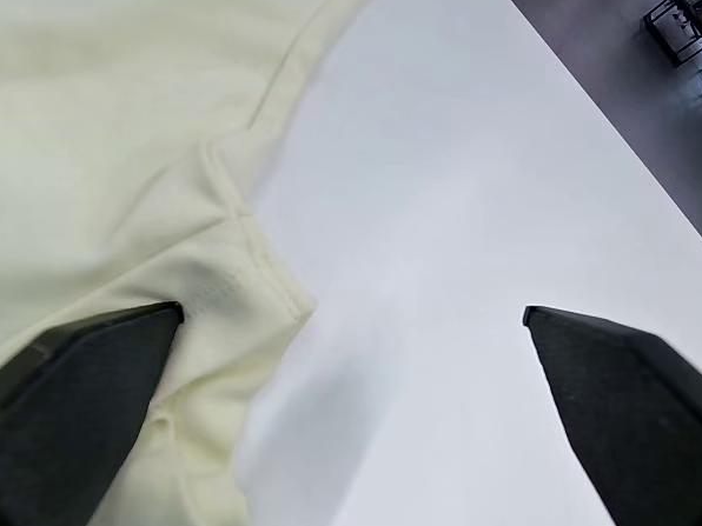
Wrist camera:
the surface at (x=452, y=270) distance from lens = 7.0 inches
closest to lens, the surface at (x=630, y=173) or the surface at (x=183, y=428) = The surface at (x=183, y=428)
the surface at (x=590, y=190) z distance from camera = 10.0 inches
viewer distance to the surface at (x=214, y=428) = 3.7 inches
